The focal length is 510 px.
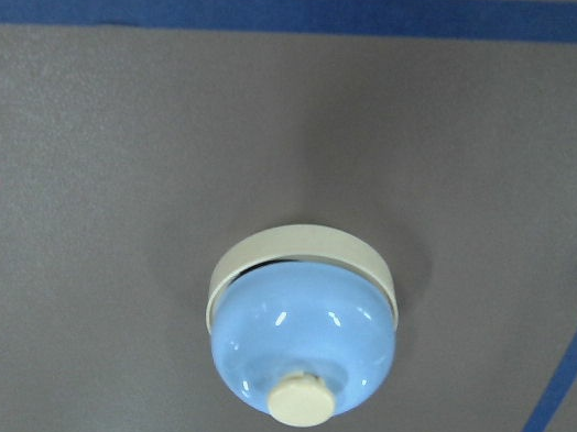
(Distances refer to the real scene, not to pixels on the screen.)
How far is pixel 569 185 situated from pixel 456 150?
42mm

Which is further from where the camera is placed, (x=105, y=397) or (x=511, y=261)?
(x=105, y=397)

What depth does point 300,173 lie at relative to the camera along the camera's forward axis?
0.168 m

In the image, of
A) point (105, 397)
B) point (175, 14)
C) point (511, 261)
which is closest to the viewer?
point (175, 14)

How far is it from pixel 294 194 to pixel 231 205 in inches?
0.87

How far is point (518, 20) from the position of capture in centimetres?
13.9

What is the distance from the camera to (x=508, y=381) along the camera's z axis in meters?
0.225

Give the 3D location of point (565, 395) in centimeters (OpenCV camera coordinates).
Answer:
(12.3, 8.0, 22.9)

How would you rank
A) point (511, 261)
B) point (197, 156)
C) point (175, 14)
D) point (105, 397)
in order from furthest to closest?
point (105, 397) → point (511, 261) → point (197, 156) → point (175, 14)

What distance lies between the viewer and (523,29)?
14.0 centimetres

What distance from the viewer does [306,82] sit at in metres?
0.150

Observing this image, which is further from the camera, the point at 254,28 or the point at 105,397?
the point at 105,397

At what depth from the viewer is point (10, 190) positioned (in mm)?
174

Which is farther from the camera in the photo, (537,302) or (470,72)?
(537,302)

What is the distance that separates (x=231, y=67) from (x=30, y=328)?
0.143m

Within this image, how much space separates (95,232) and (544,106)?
0.507ft

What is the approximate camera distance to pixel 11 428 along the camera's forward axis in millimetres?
254

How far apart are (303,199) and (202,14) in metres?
0.067

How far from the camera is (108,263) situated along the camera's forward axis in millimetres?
192

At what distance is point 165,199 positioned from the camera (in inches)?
6.88

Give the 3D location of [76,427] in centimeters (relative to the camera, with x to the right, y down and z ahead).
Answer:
(-10.4, 10.4, 25.3)

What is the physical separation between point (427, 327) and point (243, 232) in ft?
0.280

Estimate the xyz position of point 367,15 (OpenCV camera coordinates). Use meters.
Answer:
(0.022, -0.055, 0.139)
